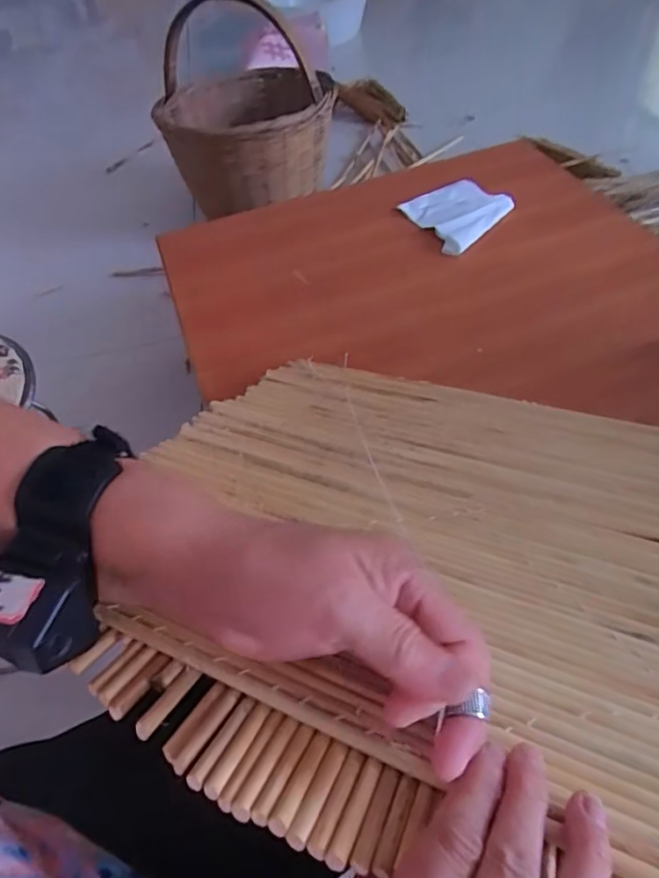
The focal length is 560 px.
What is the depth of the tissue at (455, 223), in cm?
90.3
